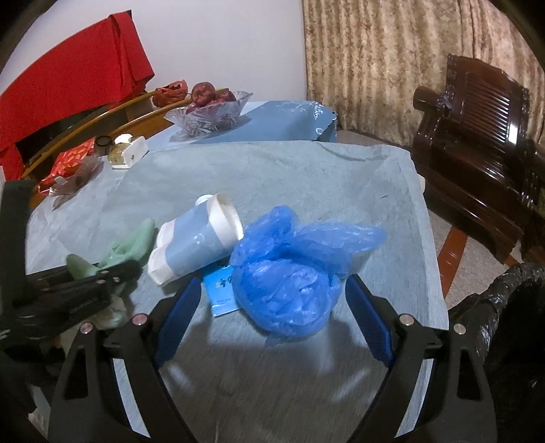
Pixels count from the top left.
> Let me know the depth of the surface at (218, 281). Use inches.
6.4 inches
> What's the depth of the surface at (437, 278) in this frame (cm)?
11.6 centimetres
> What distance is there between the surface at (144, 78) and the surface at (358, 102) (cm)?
183.0 centimetres
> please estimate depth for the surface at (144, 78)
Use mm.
847 millimetres
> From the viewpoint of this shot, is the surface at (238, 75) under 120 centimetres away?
No
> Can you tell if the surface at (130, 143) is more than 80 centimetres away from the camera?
No
